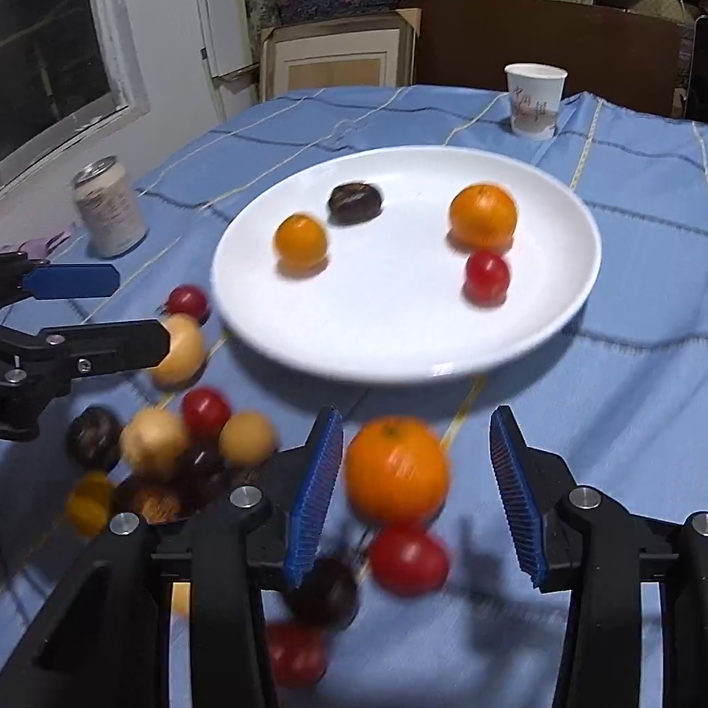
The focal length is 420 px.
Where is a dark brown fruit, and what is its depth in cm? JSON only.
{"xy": [355, 203], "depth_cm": 31.4}
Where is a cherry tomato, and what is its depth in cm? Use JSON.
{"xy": [485, 271], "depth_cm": 24.0}
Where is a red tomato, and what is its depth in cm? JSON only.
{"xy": [409, 563], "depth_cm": 13.6}
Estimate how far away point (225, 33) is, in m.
1.221
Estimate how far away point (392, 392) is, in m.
0.221
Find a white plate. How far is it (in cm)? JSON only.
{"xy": [386, 315], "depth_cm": 25.4}
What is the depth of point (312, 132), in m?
0.516
